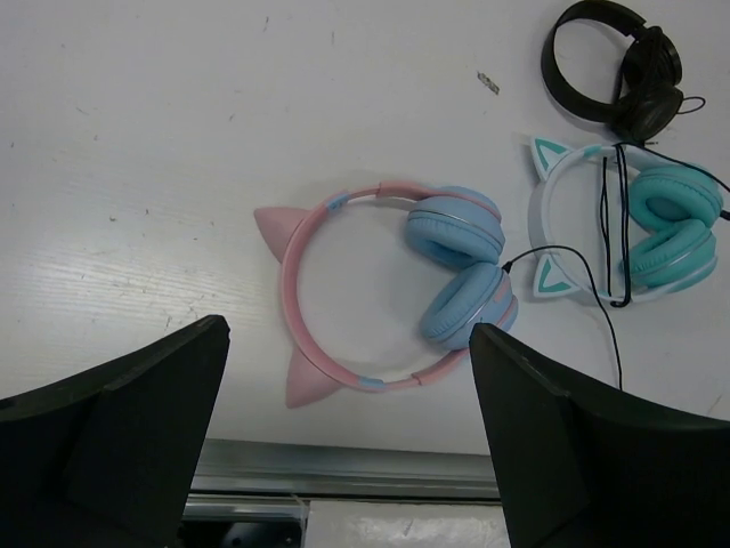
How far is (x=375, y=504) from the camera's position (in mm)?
378

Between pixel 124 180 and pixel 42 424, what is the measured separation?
1.123ft

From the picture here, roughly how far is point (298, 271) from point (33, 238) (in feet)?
0.66

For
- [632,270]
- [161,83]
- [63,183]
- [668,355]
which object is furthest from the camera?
[668,355]

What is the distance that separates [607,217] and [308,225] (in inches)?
13.07

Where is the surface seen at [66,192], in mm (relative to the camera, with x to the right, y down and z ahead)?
(-232, -67, 345)

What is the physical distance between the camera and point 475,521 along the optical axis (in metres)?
0.40

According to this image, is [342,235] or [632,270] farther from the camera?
[632,270]

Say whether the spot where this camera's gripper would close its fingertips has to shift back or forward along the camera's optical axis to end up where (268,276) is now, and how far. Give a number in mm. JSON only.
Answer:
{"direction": "forward", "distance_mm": 233}

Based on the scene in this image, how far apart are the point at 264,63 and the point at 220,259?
0.19 metres

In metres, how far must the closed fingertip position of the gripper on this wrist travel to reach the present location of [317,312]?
0.24

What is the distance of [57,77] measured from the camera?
355 mm

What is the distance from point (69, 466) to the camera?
72 mm

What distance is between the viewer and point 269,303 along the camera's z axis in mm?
380

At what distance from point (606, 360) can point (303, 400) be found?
0.33 meters

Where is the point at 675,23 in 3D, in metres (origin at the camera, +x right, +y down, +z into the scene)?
(0.412, -0.338, 0.588)

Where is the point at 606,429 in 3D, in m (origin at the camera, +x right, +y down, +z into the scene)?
(0.036, 0.023, 0.067)

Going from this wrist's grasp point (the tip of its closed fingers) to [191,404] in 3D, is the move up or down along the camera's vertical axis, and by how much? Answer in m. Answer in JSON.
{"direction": "down", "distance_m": 0.018}

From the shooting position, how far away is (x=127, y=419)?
89mm

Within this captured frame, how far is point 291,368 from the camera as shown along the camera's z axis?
14.88 inches

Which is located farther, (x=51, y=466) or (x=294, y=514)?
(x=294, y=514)

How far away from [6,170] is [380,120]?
312 millimetres

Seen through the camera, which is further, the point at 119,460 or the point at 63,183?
the point at 63,183

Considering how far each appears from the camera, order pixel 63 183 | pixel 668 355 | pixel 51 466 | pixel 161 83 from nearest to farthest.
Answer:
pixel 51 466 → pixel 63 183 → pixel 161 83 → pixel 668 355

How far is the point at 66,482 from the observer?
2.80 inches

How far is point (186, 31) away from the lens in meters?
0.39

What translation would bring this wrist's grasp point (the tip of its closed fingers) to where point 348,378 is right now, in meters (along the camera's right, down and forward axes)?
(-0.008, 0.068, 0.228)
